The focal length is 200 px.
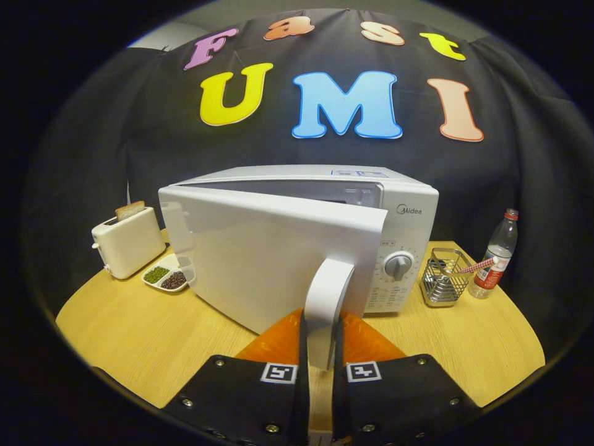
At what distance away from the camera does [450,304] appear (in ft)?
0.883

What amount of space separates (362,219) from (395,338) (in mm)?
263

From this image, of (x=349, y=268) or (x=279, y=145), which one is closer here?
(x=349, y=268)

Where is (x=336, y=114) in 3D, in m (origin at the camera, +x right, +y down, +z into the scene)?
(0.114, -0.395, 0.548)

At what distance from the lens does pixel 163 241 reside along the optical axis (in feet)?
1.807

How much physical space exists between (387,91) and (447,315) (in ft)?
2.343

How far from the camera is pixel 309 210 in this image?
12.7 cm

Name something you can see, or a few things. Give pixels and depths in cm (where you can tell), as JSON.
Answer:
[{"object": "microwave", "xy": [353, 204]}, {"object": "handle", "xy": [324, 309], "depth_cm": 10.8}]

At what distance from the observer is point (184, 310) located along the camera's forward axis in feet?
1.056

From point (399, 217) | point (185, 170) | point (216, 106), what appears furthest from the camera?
point (185, 170)

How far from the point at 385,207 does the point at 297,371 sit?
198 millimetres

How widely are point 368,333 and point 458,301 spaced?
347 millimetres

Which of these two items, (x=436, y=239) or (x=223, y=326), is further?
(x=436, y=239)

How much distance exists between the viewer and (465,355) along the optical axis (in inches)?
5.93

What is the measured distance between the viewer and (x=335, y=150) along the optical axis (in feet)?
1.949

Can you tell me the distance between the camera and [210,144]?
653 mm

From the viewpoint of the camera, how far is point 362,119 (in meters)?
0.530

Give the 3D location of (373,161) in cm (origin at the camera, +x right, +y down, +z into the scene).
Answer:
(23.0, -22.2, 56.8)
